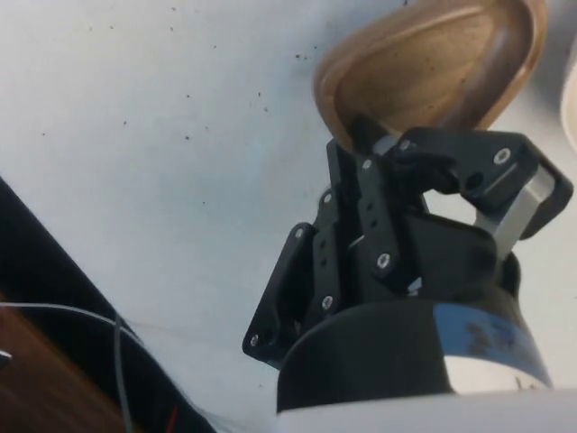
range to pixel 119,117: 0.39 meters
pixel 101,22 depth value: 0.33 meters
farther from lens, pixel 141,94 or pixel 240,322: Pixel 240,322
pixel 308,125 depth (from camera): 0.36 meters
pixel 252,161 depth (from camera): 0.40 meters
pixel 186,171 z distance from camera: 0.42 meters
direct distance pixel 119,117–pixel 308,125: 0.13 meters
pixel 101,22 / pixel 141,94 distance: 0.05 meters
